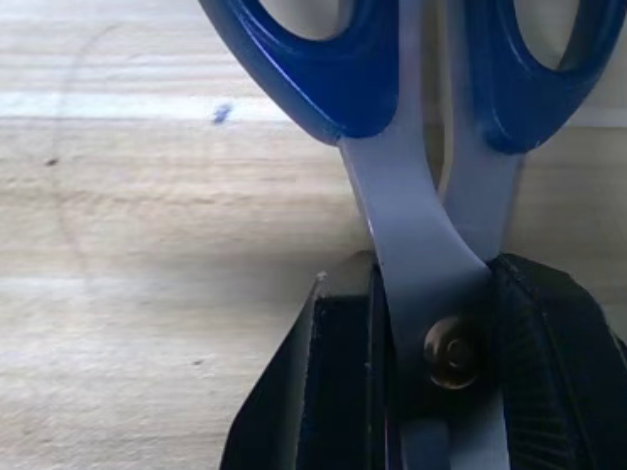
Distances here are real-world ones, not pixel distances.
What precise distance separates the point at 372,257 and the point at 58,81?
63 millimetres

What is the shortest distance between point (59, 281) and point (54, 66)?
0.037 metres

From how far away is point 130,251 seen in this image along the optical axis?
0.110 metres

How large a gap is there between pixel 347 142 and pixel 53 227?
0.168 ft

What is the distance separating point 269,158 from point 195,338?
0.032 m

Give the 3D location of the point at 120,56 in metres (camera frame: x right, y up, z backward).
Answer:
(-0.033, 0.031, -0.117)

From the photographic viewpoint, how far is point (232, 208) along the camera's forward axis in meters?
0.112

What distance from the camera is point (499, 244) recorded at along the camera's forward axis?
9.7cm

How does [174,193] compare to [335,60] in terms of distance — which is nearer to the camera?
[335,60]

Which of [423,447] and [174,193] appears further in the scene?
[174,193]

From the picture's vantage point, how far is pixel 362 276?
0.284 ft

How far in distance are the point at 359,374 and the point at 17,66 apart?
3.34 inches

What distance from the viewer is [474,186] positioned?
0.097m

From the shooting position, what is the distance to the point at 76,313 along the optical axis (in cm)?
10.8

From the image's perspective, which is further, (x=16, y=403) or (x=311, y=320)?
(x=16, y=403)

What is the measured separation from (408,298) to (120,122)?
58 millimetres

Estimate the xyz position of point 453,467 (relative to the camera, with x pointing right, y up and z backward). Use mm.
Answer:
(19, -32, -91)

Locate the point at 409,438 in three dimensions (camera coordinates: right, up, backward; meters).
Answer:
(0.013, -0.028, -0.090)

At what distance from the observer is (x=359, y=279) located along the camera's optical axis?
85mm

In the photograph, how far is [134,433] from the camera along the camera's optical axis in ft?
0.342

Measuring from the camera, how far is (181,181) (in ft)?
0.369
